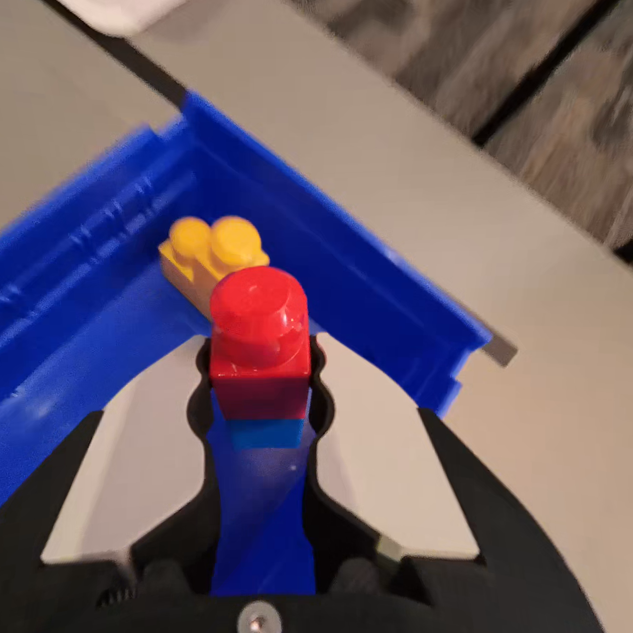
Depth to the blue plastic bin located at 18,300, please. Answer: 18.0 cm.
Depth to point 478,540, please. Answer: 6.5 cm.
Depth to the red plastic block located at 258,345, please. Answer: 10.2 cm.
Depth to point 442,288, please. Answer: 35.3 cm.
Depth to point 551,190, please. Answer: 156.0 cm.
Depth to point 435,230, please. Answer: 37.3 cm.
